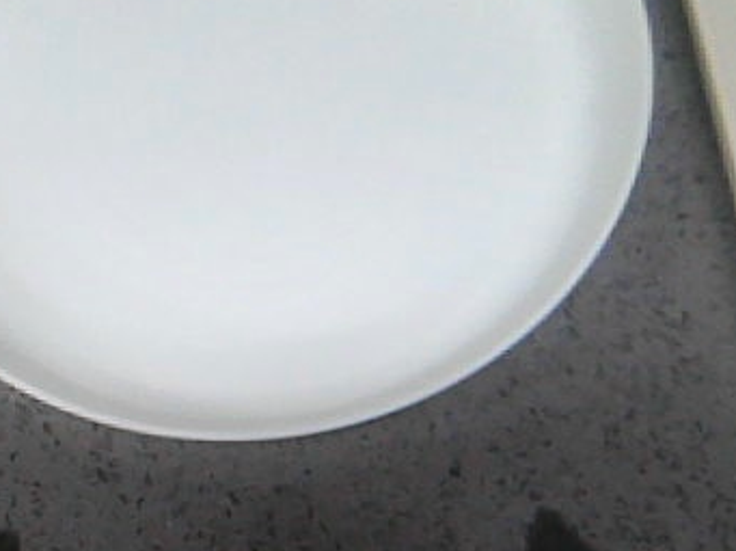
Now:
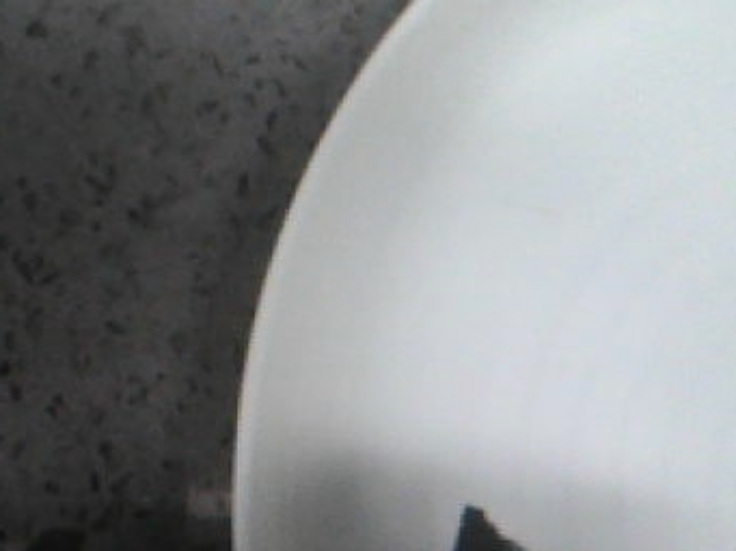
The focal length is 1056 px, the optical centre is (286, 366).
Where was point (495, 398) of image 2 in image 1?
[15, 96]
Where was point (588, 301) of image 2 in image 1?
[59, 36]
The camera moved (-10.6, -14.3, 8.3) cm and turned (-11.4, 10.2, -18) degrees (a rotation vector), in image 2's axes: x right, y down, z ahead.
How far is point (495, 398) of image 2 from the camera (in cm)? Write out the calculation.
Same point in image 1: (15, 96)
Lens distortion: small
Corrected for the turn = (15, 96) rotated by (11.4, -10.2, 18) degrees = (-78, -281)
Parallax in y = -281 - 398 = -679 px
Pixels from centre = -281 - 366 = -647 px
Depth = (focal length × move down - pixels from centre × move ahead) / parallax = (1056 × (-14.3) - (-647) × 8.3) / (-679) = (-15100.8 - (-5370.1)) / (-679) = -9730.7 / (-679) = 14.3 cm
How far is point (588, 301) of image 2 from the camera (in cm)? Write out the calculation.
Same point in image 1: (59, 36)
Lens distortion: small
Corrected for the turn = (59, 36) rotated by (11.4, -10.2, 18) degrees = (-9, -331)
Parallax in y = -331 - 301 = -632 px
Pixels from centre = -331 - 366 = -697 px
Depth = (focal length × move down - pixels from centre × move ahead) / parallax = (1056 × (-14.3) - (-697) × 8.3) / (-632) = (-15100.8 - (-5785.1)) / (-632) = -9315.7 / (-632) = 14.7 cm
